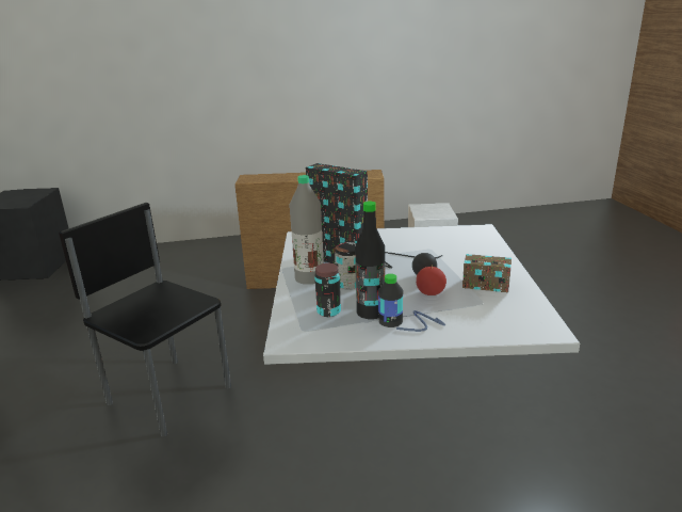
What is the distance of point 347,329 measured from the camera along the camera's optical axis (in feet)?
4.584

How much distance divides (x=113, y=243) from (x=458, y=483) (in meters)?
1.708

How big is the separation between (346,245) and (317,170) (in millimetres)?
255

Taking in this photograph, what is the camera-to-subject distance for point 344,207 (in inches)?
64.47

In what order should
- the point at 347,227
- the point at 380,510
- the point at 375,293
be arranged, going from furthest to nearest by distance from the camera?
the point at 380,510 → the point at 347,227 → the point at 375,293

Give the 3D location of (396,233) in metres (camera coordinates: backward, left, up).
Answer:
(-1.970, -0.198, 0.081)

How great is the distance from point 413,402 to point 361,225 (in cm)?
115.1

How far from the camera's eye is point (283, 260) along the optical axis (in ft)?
5.862

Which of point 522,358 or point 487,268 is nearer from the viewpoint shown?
point 487,268

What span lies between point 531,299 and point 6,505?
78.26 inches

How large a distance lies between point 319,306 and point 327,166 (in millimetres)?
458

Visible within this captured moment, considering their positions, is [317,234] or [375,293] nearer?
[375,293]

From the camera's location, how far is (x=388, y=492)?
2039 mm

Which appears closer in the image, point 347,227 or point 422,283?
point 422,283

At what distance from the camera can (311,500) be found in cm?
201.5

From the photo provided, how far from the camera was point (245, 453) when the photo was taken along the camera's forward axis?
2.239m

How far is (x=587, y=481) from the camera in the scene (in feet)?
6.734

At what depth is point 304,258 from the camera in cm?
159.2

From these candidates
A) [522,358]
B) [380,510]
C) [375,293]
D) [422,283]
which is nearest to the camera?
[375,293]

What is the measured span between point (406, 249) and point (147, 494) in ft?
4.336

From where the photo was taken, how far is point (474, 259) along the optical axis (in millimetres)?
1558

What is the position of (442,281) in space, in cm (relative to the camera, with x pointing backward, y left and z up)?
(-150.1, -27.4, -6.7)

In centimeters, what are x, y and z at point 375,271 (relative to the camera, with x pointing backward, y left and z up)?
(-137.8, -8.6, -3.8)
